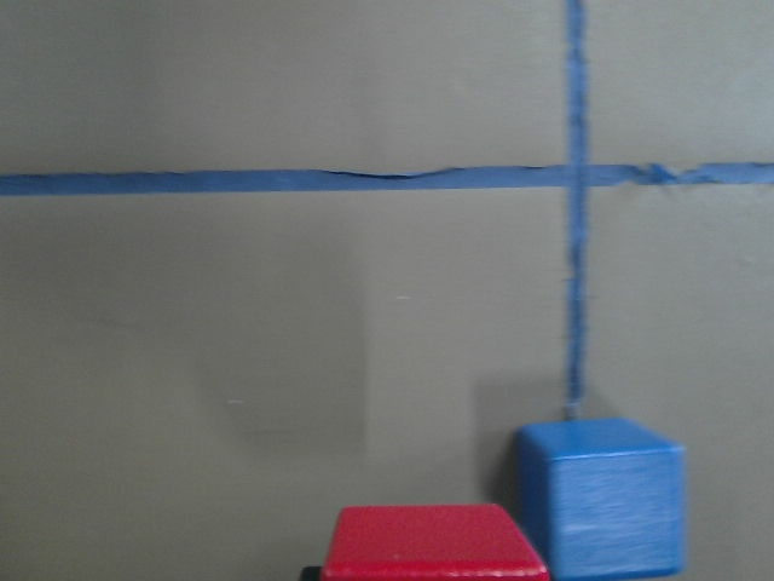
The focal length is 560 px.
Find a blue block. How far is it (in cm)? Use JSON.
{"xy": [602, 481], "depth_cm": 20.9}
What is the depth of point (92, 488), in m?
0.253
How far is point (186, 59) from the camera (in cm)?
25.4
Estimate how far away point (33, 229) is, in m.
0.252
